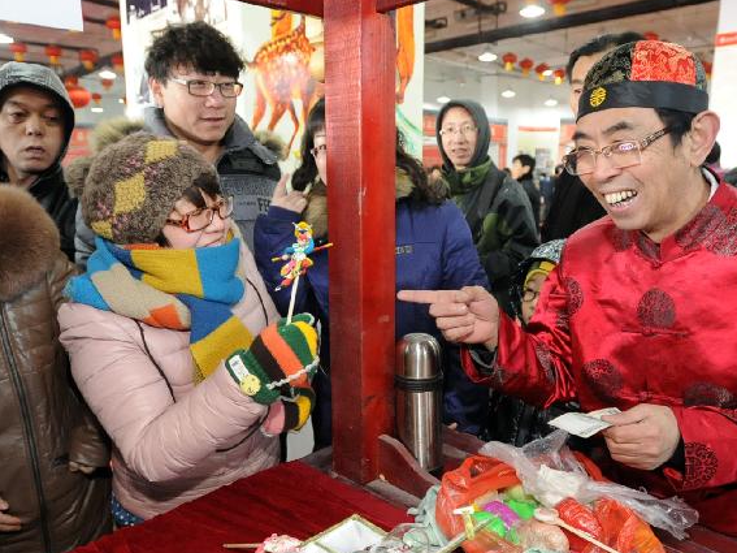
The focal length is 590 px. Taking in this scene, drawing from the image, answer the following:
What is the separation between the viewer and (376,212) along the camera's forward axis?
1329mm

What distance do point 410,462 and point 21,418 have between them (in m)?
1.09

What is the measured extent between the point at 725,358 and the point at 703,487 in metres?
0.30

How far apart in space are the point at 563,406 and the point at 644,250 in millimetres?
626

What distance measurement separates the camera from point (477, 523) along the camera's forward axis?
1.01 m

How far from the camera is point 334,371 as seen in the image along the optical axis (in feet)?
4.74

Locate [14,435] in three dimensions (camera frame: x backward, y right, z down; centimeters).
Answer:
(-162, -98, 44)

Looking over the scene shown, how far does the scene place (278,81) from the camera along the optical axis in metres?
4.49

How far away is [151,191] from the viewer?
1.51m

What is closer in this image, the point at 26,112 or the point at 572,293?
the point at 572,293

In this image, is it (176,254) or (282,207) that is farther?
(282,207)

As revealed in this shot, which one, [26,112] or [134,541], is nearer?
[134,541]

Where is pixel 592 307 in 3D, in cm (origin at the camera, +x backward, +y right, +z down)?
(-155, 59, 8)

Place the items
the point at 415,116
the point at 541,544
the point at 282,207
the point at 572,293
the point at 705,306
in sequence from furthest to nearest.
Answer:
1. the point at 415,116
2. the point at 282,207
3. the point at 572,293
4. the point at 705,306
5. the point at 541,544

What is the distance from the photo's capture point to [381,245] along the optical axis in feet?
4.45

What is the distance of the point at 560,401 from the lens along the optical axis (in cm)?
179

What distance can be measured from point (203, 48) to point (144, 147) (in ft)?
3.39

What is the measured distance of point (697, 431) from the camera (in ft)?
3.77

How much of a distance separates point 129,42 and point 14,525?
4.69 metres

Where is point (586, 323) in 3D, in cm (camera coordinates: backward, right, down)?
(-156, 58, 13)

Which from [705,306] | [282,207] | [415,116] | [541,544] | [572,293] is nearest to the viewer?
[541,544]

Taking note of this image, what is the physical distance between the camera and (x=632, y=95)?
1.34m

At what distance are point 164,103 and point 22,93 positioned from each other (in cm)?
56
